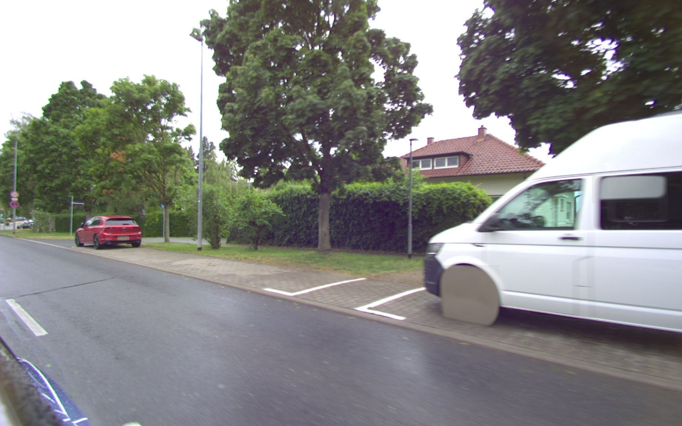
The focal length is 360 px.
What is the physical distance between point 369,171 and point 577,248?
559cm

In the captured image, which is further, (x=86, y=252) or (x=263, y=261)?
(x=86, y=252)

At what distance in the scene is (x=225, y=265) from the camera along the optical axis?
10.2m

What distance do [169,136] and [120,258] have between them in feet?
34.0

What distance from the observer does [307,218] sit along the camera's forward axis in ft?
58.4

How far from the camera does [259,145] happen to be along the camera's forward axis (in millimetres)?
9935

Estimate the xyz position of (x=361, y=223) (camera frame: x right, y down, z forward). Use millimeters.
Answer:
(891, 447, 15859)

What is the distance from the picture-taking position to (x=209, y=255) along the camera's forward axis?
12.9m

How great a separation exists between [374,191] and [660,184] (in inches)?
466

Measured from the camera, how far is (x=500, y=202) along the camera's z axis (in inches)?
181

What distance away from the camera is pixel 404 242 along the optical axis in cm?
1467

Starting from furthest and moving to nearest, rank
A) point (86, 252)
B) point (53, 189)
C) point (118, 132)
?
point (53, 189) → point (118, 132) → point (86, 252)

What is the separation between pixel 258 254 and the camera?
43.4ft

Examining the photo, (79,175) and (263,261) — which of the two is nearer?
(263,261)

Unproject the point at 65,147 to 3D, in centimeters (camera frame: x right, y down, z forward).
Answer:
(-2071, -483, 2659)

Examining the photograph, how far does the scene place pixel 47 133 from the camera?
27747mm

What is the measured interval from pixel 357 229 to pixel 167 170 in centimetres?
1240

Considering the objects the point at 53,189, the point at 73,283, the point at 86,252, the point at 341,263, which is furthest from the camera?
the point at 53,189

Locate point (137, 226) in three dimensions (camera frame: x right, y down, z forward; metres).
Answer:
(-9.20, 0.57, 16.02)

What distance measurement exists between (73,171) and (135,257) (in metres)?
26.0

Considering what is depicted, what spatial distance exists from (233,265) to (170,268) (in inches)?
64.7

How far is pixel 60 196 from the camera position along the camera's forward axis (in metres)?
27.0
